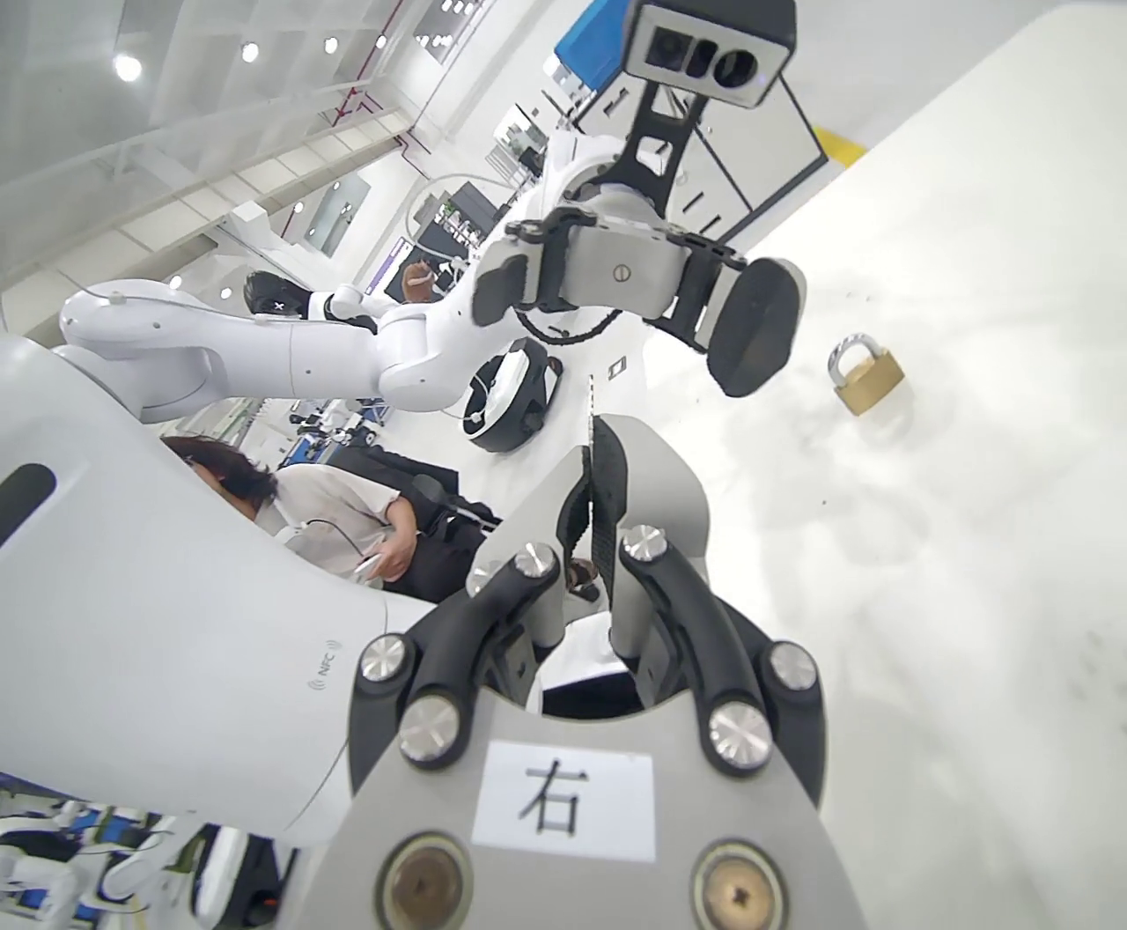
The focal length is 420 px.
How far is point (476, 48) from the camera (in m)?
4.458
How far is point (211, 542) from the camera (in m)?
0.314
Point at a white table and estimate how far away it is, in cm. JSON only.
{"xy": [967, 527], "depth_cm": 22.2}
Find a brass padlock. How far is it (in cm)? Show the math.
Location: (868, 380)
Opposite edges: (836, 392), (886, 349)
Size in pixels = sqrt((886 - 836)**2 + (392 - 349)**2) = 66 px
Actual size ~ 4.4 cm
Distance from the camera = focal length * actual size / size in pixels = 420 * 4.4 / 66 = 28.0 cm
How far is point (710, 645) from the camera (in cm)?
6.8
